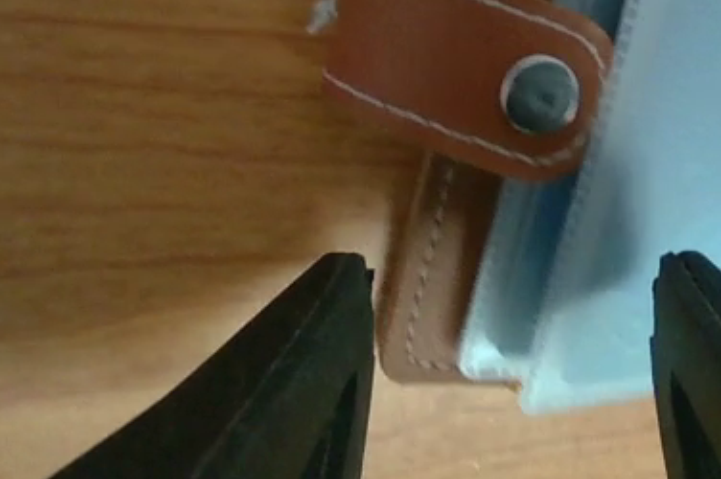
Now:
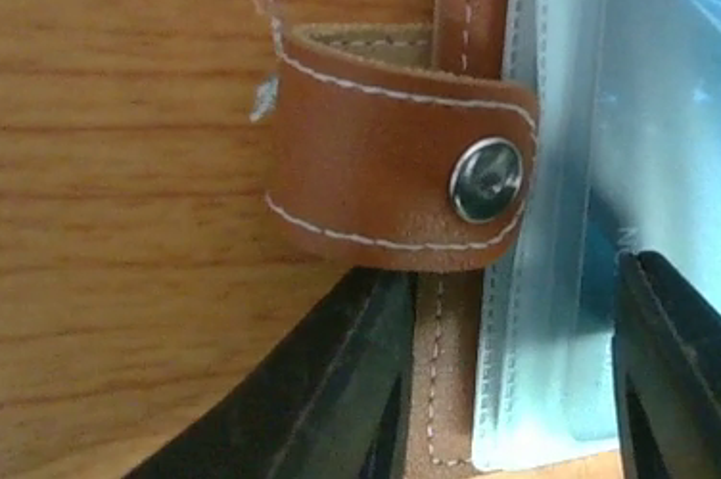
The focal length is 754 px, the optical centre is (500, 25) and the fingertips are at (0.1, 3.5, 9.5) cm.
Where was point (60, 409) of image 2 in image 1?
[134, 274]
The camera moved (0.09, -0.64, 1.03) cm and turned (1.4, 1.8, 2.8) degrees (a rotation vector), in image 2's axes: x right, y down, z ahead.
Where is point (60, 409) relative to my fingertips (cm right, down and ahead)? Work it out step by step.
Match in image 1: (134, 274)
Lens distortion: small
With the camera's turn undone = (134, 274) rotated by (-1.4, -1.8, -2.8) degrees = (114, 317)
Parallax in y = 317 - 409 = -92 px
Pixels from centre = 317 - 25 = 292 px
Depth = (focal length × move down - pixels from centre × move ahead) / parallax = (754 × (-0.64) - 292 × 1.03) / (-92) = (-482.56 - 300.76) / (-92) = -783.32 / (-92) = 8.5 cm
Right of the camera = (x - centre x) × depth / focal length = (60 - 500) × 8.5 / 754 = -5.0 cm
Down from the camera = (y - centre y) × depth / focal length = (409 - 25) × 8.5 / 754 = 4.3 cm
From the fingertips = (right, down, depth) - fingertips = (-5.0, 4.3, 8.5) - (0.1, 3.5, 9.5) = (-5.1, 0.8, -1.0) cm
Between the fingers? no
